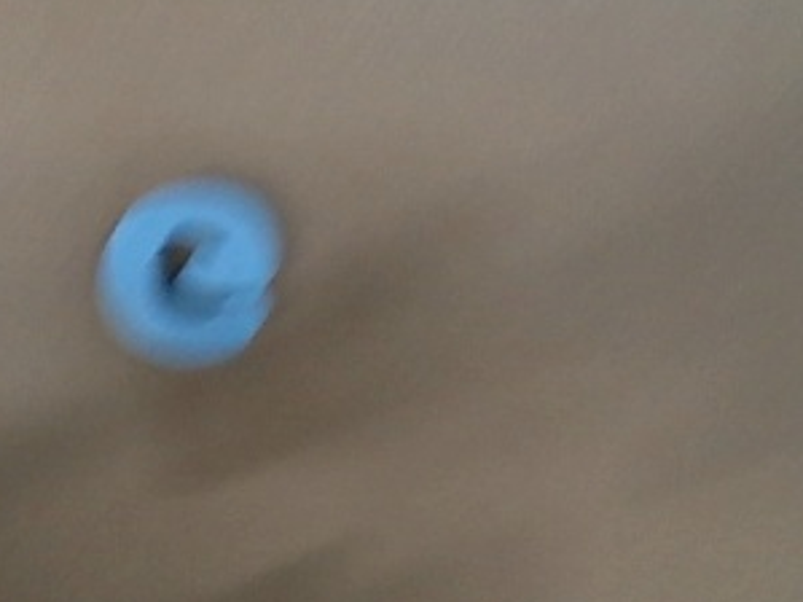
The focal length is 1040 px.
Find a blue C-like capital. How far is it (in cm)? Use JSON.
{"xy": [186, 272], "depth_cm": 19.3}
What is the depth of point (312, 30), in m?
0.19
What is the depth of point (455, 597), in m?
0.20
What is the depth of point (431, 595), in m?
0.20
